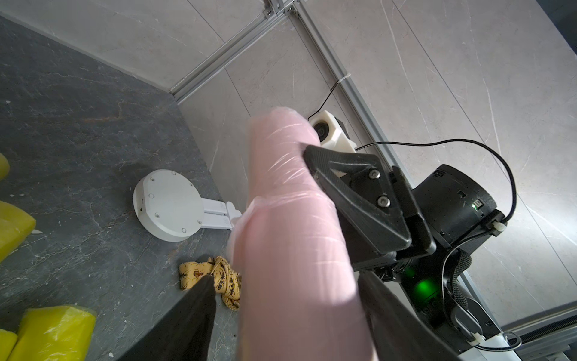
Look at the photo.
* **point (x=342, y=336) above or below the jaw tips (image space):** below
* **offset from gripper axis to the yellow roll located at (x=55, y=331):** left 20.6 cm / down 11.0 cm
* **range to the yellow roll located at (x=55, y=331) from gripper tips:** 23.7 cm
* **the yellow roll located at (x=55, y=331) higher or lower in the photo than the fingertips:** lower
